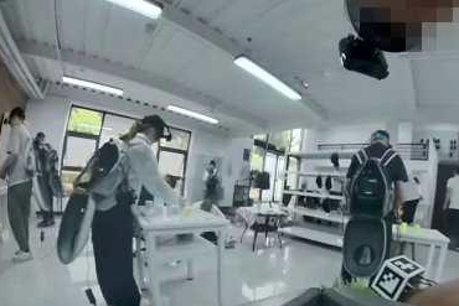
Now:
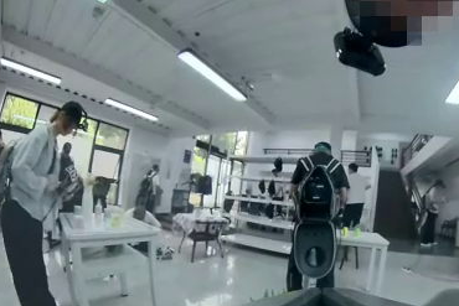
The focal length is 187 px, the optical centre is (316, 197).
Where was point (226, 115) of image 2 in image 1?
[282, 114]
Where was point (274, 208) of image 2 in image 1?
[329, 203]
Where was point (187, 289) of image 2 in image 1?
[247, 276]
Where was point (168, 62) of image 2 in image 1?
[223, 68]
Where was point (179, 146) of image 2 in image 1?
[238, 145]
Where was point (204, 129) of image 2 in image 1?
[261, 128]
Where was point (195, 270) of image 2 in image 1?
[254, 259]
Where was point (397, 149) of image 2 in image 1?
[456, 140]
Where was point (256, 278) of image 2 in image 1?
[311, 269]
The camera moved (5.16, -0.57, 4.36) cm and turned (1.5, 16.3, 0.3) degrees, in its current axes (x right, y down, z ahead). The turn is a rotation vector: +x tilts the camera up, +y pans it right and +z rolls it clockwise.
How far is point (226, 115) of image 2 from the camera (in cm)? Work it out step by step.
Match in image 1: (282, 114)
Lens distortion: too large to triangulate
Depth ~ 384.8 cm
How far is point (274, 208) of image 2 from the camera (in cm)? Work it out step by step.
Match in image 1: (329, 203)
Lens distortion: small
With the camera's turn undone = (329, 203) rotated by (-1.5, -16.3, -0.3) degrees = (275, 208)
Disparity in x = 275 - 274 = 1 px, too small to triangulate
Depth ~ 351.7 cm
